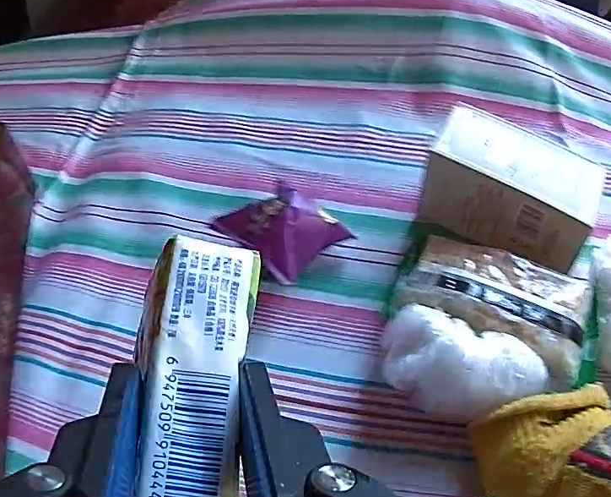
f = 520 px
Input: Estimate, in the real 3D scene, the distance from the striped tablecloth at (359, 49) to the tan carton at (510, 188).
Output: about 0.188 metres
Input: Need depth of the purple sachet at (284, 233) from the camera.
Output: about 0.250 metres
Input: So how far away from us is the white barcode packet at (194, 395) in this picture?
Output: about 0.110 metres
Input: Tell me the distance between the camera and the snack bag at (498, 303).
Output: about 0.227 metres
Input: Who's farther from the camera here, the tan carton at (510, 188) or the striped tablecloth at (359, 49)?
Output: the striped tablecloth
